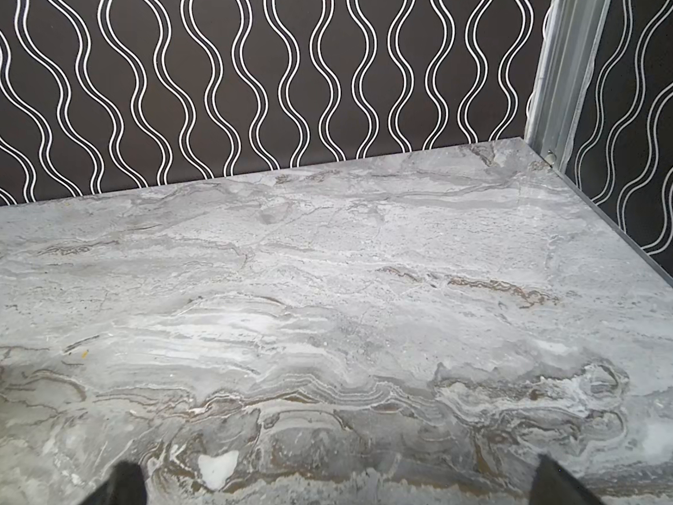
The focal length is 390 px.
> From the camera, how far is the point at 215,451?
Close to 20.6 centimetres.
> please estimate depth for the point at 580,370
That's 21.7 centimetres.
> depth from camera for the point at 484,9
Around 40.0 centimetres.
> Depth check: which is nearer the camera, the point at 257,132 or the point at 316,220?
The point at 316,220 is in front.
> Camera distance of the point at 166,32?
Somewhere near 39.9 centimetres.
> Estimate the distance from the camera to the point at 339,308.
The camera is 27.3 centimetres from the point at 339,308.
